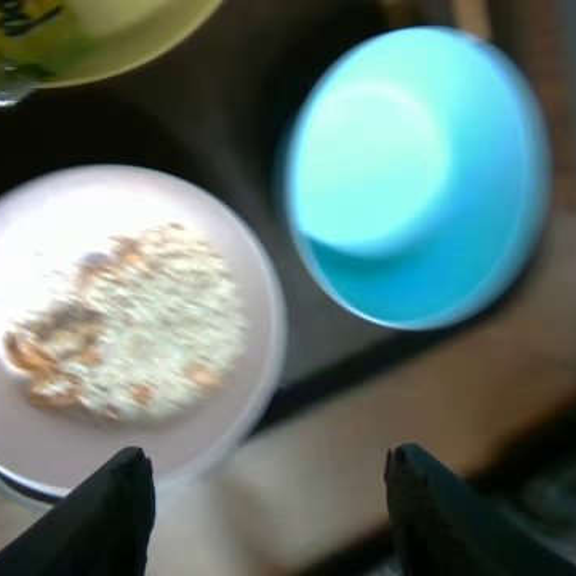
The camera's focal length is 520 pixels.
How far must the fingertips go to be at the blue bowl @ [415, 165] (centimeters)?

The fingertips are 19.8 centimeters from the blue bowl @ [415, 165].

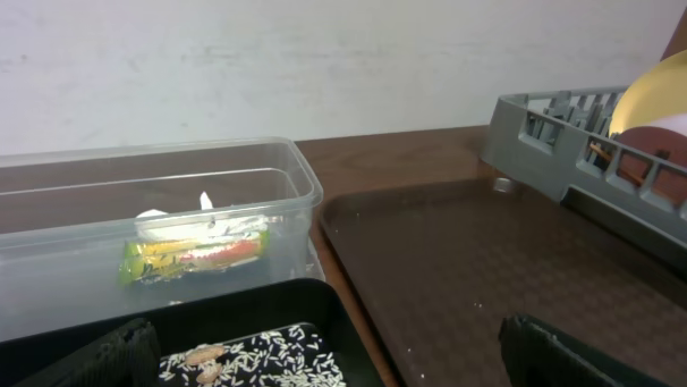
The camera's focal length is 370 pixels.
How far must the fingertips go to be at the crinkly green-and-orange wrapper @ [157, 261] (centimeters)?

The fingertips are 20.1 centimeters from the crinkly green-and-orange wrapper @ [157, 261].

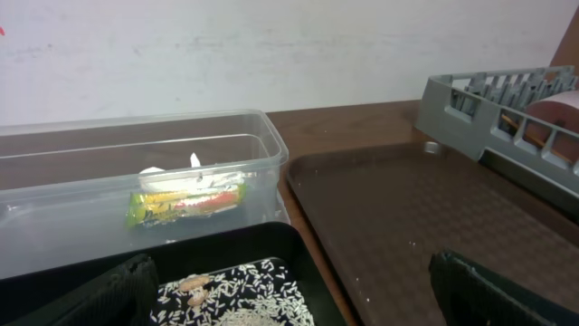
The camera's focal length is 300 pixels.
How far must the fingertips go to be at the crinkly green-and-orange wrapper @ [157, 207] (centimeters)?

The fingertips are 20.1 centimeters from the crinkly green-and-orange wrapper @ [157, 207].

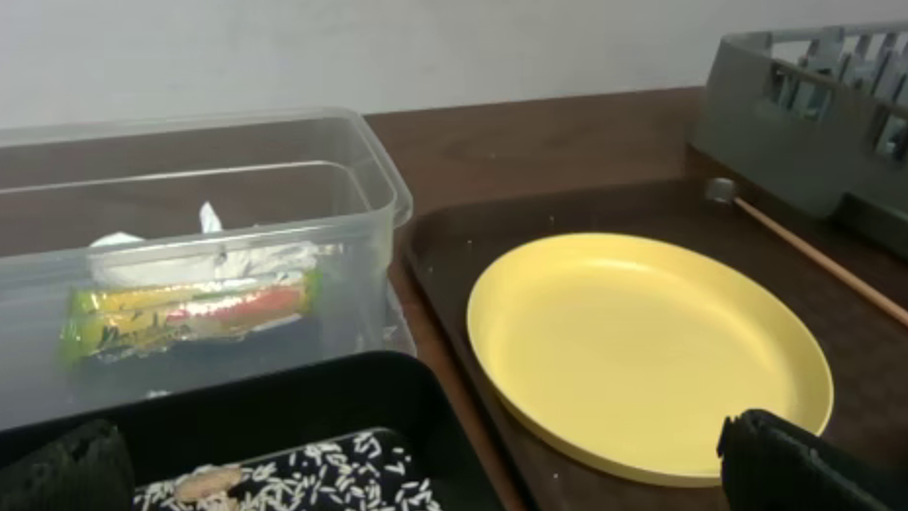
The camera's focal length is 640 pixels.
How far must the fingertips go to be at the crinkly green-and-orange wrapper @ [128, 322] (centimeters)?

The fingertips are 20.1 centimeters from the crinkly green-and-orange wrapper @ [128, 322].

